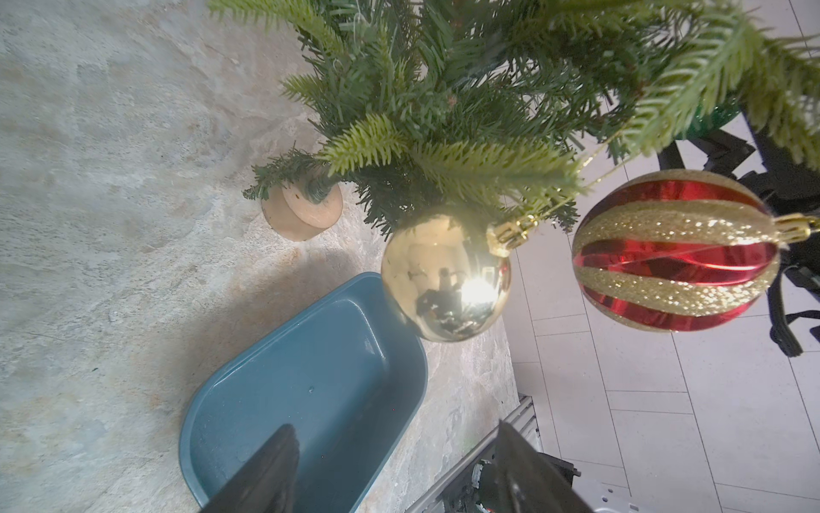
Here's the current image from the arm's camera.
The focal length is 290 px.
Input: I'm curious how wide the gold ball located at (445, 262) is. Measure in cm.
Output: about 4.8 cm
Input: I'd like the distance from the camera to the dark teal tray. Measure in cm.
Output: about 33.3 cm
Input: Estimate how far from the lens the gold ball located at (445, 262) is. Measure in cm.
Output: about 11.0 cm
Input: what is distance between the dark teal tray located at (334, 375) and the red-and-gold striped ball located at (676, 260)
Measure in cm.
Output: about 31.0 cm
